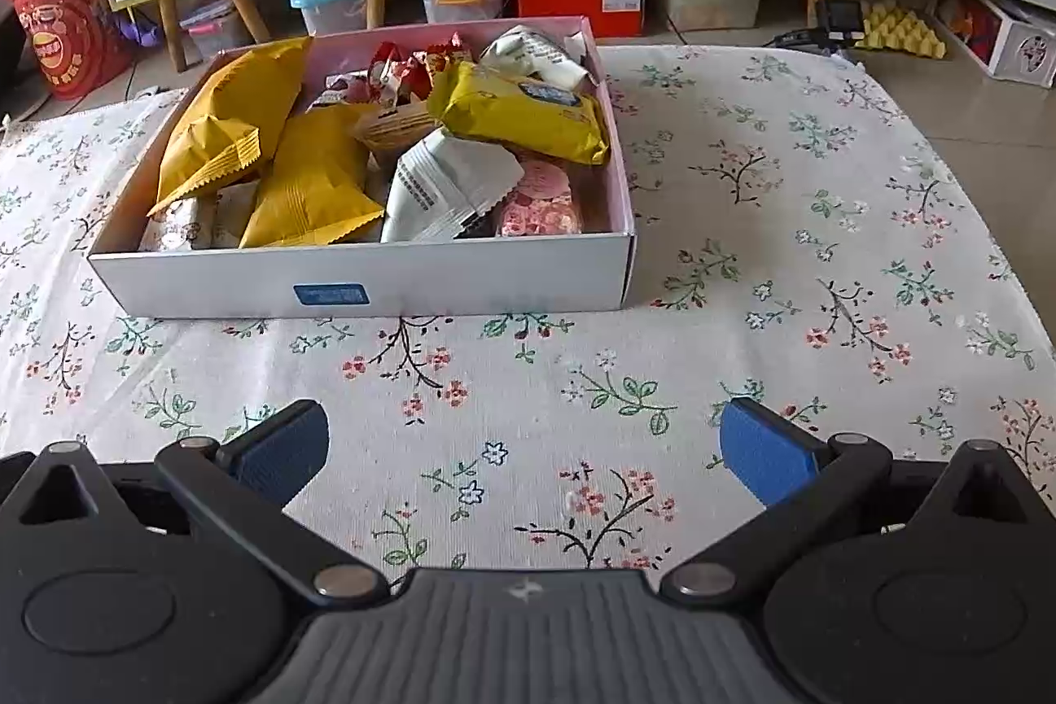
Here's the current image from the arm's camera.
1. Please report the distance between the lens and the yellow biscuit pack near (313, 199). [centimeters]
25.8 centimeters
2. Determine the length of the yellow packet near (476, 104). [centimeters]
8.2 centimeters
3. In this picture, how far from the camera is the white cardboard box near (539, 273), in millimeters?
243 millimeters
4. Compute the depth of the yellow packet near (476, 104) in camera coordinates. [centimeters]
26.3 centimeters
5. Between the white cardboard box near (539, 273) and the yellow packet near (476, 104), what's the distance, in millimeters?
81 millimeters
